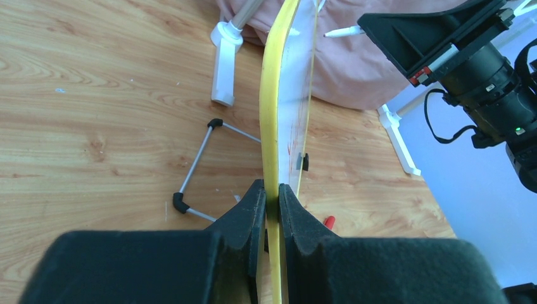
Which side of the image should the white marker @ (351, 31) move toward to become horizontally centred? left
In image coordinates, must the board @ (277, 98) move up or down to reach the white marker @ (351, 31)? up
To get to the board @ (277, 98), which way along the depth axis does the white marker @ (351, 31) move, closer to the camera or farther from it? closer
